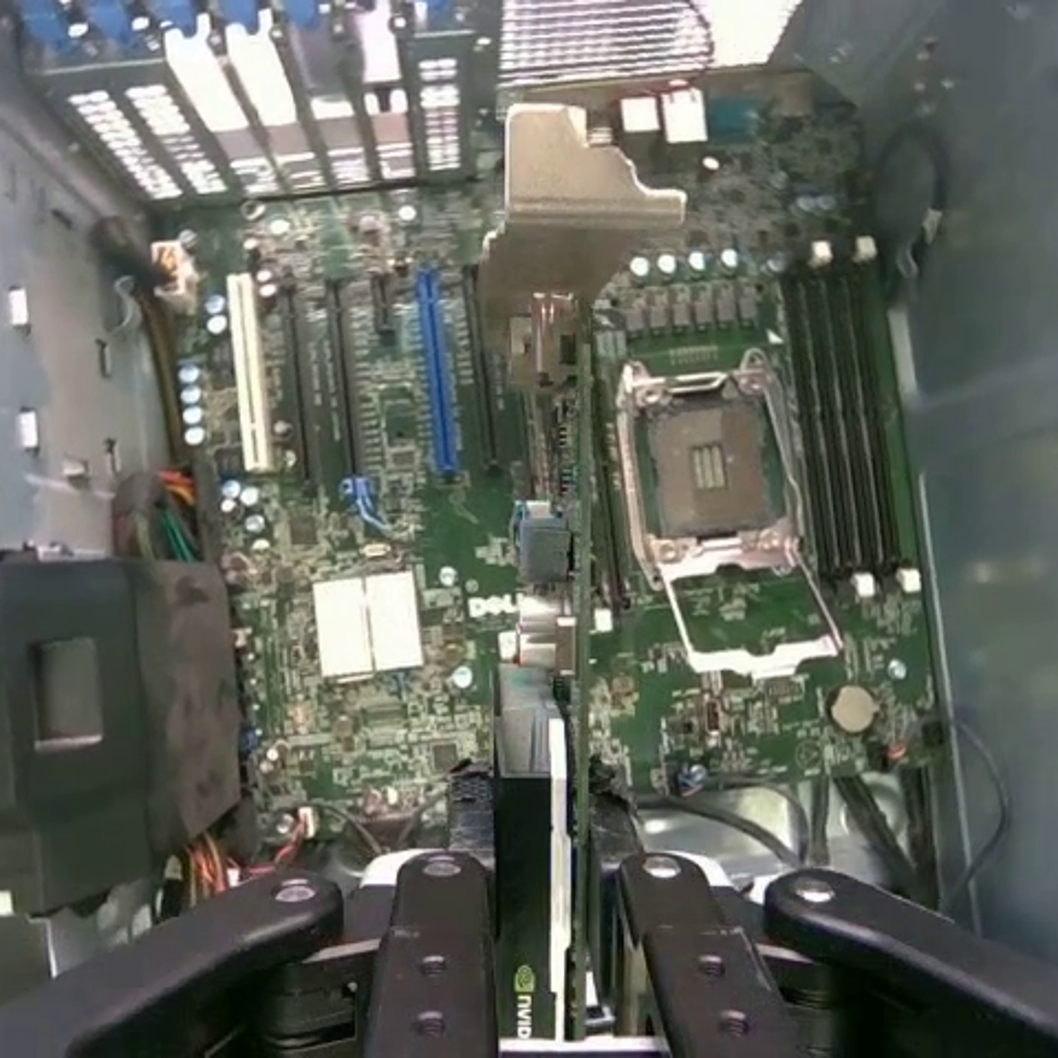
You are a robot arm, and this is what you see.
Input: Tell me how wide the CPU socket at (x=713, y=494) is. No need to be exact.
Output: 0.08 metres or so.
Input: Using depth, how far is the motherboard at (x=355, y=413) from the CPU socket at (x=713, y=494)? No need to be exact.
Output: Straight line: 0.16 metres.
